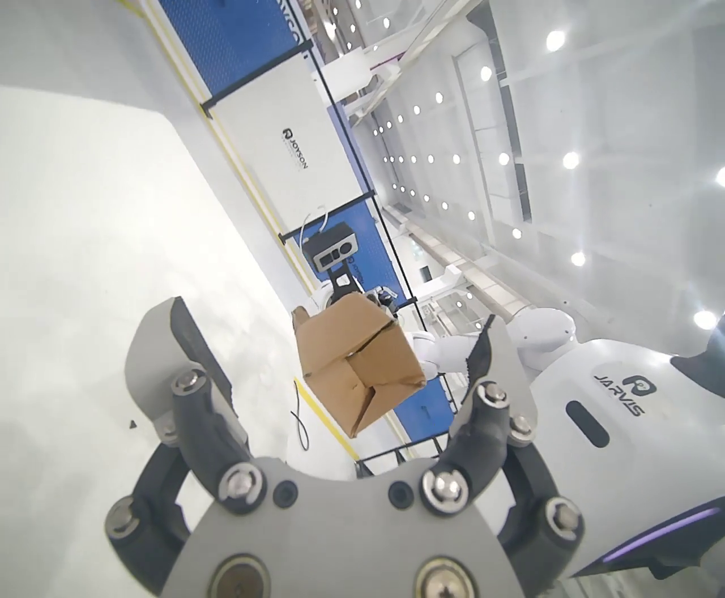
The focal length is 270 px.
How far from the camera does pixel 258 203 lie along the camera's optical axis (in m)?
2.909

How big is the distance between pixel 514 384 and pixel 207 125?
323.0cm

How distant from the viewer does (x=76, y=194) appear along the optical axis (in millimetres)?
275

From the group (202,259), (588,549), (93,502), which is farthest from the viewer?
(202,259)

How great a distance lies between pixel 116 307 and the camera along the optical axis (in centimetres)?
27.7

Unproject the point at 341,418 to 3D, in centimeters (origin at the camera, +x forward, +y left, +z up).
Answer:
(22.6, 0.4, -9.6)

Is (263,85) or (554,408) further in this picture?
(263,85)

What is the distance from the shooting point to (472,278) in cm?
626.6

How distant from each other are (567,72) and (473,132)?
195.5cm

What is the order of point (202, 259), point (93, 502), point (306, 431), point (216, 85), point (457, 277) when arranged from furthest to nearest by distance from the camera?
point (457, 277) → point (216, 85) → point (306, 431) → point (202, 259) → point (93, 502)

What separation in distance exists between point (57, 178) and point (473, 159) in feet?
21.120

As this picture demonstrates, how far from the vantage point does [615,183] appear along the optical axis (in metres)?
3.266

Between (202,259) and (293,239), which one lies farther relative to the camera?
(293,239)

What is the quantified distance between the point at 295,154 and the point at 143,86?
135.9 cm

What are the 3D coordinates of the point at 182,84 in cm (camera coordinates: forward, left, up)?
(225.2, 145.1, 194.3)

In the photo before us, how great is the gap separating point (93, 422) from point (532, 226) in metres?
6.031

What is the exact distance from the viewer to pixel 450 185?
632.1cm

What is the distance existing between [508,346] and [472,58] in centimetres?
618.7

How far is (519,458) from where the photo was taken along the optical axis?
0.070 meters

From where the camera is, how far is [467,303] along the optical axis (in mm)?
6425

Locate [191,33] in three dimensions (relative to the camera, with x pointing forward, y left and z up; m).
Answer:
(2.195, 1.377, 2.399)

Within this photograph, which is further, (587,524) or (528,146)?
(528,146)

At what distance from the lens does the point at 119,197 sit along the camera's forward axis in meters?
0.334
